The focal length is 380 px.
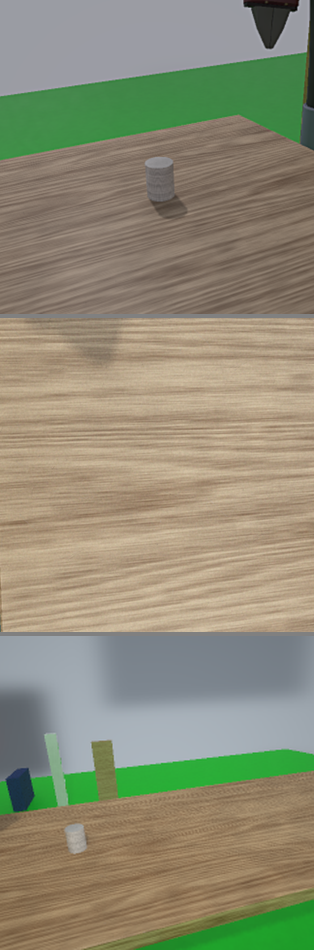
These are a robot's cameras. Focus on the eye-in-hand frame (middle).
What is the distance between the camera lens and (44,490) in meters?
0.338

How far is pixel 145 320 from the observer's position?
374 mm

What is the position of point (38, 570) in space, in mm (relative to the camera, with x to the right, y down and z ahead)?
(-101, 81, 327)

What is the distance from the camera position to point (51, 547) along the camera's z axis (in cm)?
33.2

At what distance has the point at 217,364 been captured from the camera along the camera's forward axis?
377 millimetres

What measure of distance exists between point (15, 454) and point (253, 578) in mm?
242

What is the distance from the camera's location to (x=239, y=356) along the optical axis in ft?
1.251

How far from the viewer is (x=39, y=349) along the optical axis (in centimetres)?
35.7

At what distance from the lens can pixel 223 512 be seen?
35.5 centimetres

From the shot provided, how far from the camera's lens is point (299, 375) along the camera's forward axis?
387mm

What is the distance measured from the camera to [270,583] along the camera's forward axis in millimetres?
351

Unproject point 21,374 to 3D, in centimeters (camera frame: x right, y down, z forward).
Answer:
(-12.1, -9.0, 35.1)

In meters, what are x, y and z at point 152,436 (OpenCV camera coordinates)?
(-0.004, -0.036, 0.358)
